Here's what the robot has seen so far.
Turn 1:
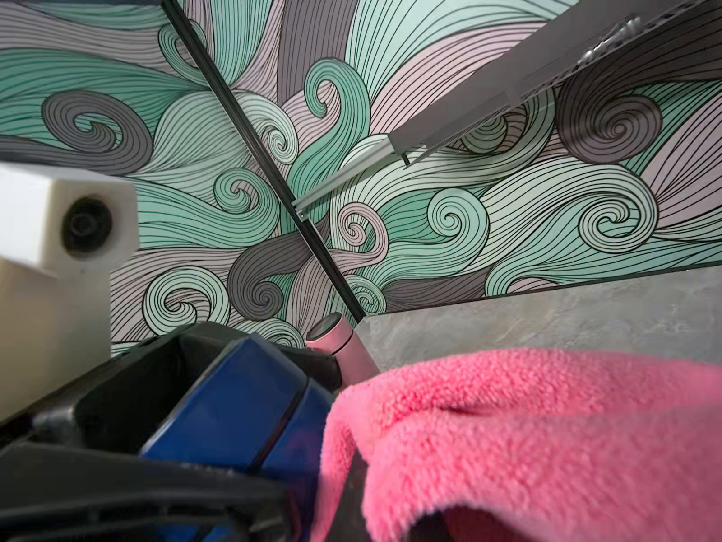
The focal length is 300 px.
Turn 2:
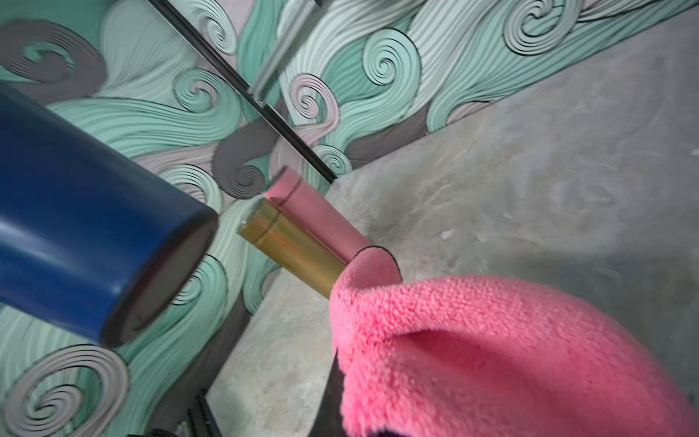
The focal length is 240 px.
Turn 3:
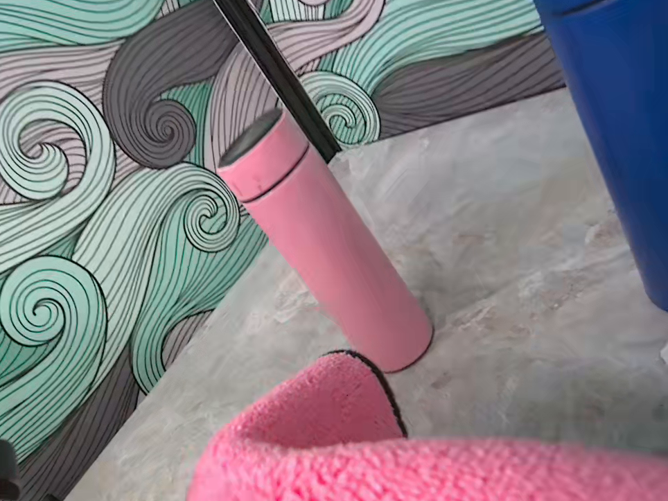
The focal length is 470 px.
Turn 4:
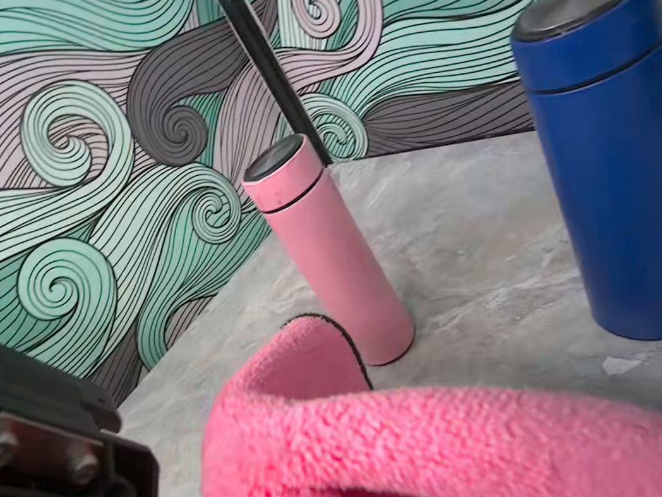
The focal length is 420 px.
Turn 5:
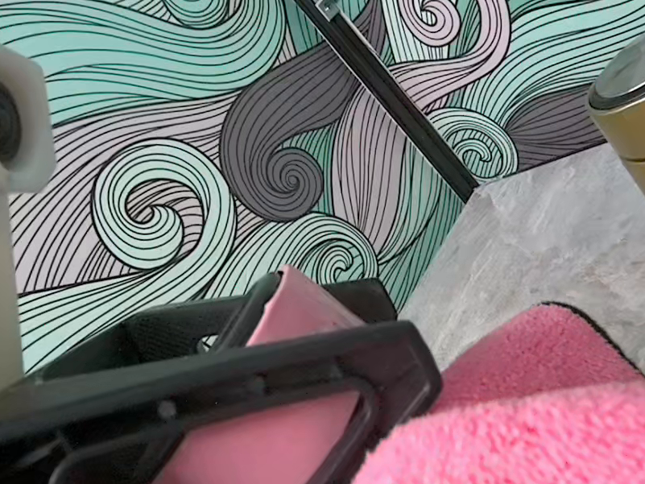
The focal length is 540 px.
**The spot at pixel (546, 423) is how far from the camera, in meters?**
~0.063 meters

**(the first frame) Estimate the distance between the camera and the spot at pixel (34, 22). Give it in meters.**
~0.623 meters

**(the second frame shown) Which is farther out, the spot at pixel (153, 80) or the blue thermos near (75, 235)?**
the spot at pixel (153, 80)

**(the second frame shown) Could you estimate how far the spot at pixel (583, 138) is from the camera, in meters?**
~0.320 meters

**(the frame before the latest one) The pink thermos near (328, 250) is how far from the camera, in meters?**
~0.375 meters

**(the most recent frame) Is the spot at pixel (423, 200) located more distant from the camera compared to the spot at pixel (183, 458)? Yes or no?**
yes

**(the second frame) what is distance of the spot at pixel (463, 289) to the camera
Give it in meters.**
~0.064 meters

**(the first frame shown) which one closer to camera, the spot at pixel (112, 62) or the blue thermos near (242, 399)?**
the blue thermos near (242, 399)

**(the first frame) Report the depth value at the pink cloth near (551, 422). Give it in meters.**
~0.057 meters

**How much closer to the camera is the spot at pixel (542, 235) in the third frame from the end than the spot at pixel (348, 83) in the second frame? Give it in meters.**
0.223 meters

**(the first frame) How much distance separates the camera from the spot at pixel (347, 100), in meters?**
~0.674 meters

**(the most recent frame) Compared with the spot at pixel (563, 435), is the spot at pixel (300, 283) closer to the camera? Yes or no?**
no

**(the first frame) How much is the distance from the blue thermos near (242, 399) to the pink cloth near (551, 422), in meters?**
~0.086 meters

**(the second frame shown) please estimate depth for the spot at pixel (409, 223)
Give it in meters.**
~0.467 meters

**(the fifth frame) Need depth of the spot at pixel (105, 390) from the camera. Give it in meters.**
~0.090 meters

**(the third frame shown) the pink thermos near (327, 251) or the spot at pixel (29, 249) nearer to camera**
the pink thermos near (327, 251)

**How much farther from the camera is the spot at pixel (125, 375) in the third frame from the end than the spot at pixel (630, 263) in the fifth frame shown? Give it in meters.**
0.211 meters

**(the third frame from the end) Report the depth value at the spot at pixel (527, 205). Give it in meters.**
~0.500 meters

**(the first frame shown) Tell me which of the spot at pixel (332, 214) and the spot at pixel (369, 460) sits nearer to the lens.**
the spot at pixel (369, 460)

